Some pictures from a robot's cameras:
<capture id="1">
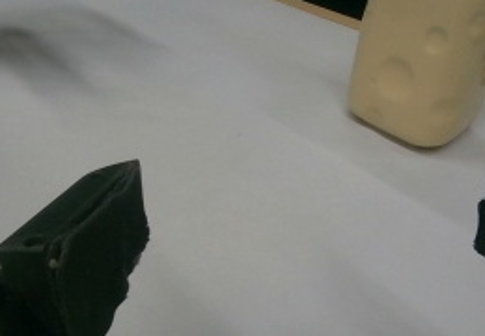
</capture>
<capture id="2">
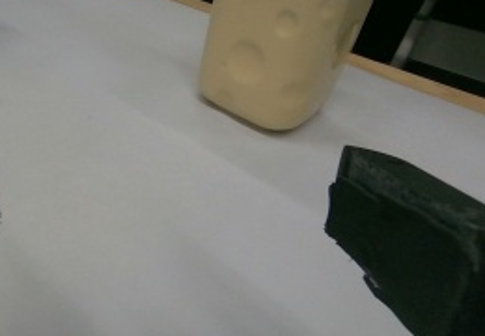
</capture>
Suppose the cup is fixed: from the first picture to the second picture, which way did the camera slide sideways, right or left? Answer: Right
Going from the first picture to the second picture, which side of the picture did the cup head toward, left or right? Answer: Left
